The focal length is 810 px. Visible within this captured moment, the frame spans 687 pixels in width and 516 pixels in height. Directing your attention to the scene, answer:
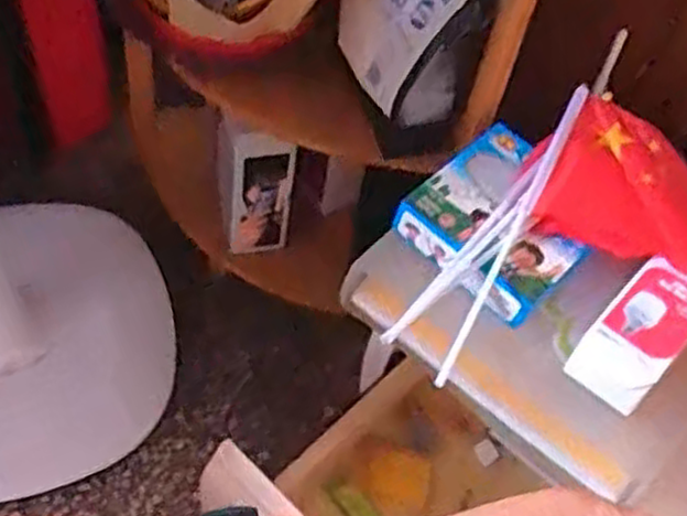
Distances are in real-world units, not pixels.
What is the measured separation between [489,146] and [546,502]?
1.315 ft

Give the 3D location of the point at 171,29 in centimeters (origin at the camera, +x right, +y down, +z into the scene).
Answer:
(-16.1, -21.4, 74.5)

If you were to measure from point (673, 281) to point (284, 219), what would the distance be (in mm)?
483

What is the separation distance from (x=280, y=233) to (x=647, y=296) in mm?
494

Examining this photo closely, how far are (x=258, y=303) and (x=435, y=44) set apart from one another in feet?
1.405

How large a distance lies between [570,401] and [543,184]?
0.528ft

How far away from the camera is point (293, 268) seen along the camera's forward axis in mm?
1103

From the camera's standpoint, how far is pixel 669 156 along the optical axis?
2.151 ft

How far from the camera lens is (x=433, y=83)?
0.699 meters

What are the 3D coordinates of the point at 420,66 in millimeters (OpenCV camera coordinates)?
(62, -158, 677)

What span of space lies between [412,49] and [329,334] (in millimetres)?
392

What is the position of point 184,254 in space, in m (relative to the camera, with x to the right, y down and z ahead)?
(-0.223, -0.005, 1.113)

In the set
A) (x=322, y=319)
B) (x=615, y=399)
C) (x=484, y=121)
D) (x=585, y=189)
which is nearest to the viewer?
(x=615, y=399)

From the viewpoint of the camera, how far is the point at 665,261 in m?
0.594

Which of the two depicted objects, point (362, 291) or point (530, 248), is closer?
point (530, 248)

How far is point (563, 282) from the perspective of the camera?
2.020ft

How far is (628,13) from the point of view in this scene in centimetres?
78.3

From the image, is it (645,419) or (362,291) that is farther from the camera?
(362,291)

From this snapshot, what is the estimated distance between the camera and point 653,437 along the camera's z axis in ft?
1.926

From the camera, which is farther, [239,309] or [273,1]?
[239,309]

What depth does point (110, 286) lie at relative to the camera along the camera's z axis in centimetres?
102.3

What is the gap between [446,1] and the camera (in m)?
0.653

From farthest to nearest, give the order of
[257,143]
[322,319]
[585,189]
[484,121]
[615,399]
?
1. [322,319]
2. [257,143]
3. [484,121]
4. [585,189]
5. [615,399]
